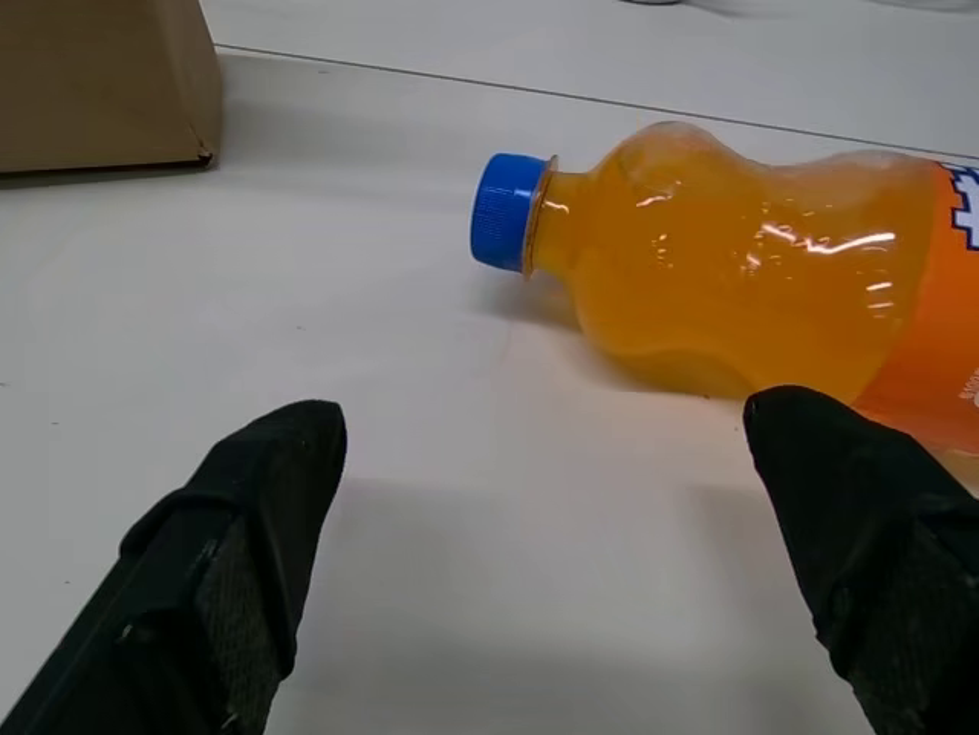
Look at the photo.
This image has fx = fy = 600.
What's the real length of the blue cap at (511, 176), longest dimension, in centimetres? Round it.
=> 3
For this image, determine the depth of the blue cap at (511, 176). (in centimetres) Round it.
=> 15
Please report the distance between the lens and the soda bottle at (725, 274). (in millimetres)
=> 128
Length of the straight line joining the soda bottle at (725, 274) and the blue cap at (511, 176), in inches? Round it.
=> 2
